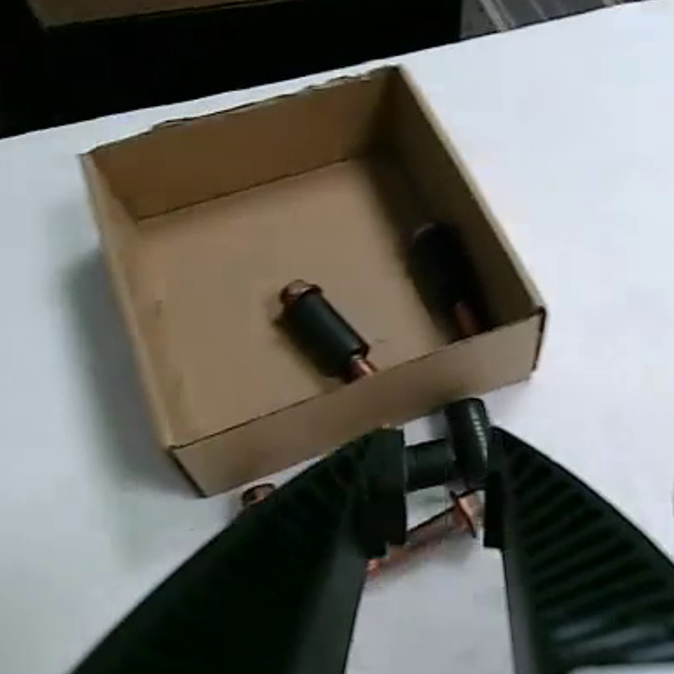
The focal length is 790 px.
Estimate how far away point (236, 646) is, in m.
0.086
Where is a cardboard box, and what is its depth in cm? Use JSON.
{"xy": [311, 185], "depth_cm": 39.3}
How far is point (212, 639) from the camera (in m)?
0.087
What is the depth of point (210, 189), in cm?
37.9
